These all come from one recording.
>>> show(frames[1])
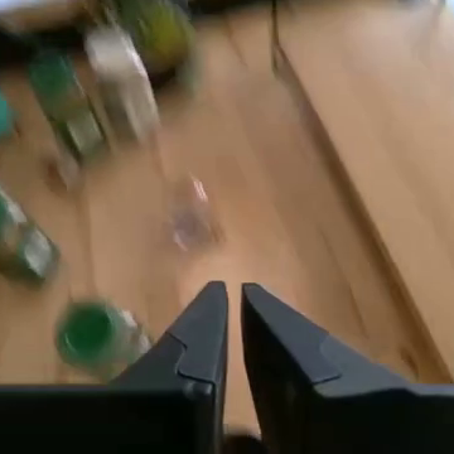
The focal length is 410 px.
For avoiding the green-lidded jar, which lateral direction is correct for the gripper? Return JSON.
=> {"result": "right"}
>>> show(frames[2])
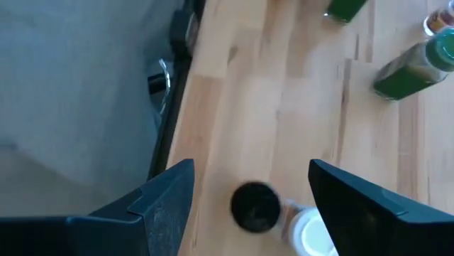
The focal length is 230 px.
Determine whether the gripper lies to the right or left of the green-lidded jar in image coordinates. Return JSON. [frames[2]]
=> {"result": "left"}
